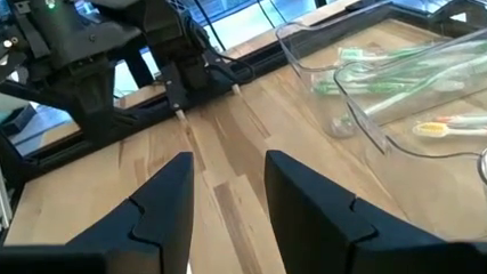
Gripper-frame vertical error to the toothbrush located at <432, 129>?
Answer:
11.2 cm down.
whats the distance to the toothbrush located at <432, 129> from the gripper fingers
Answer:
Approximately 37.0 cm.
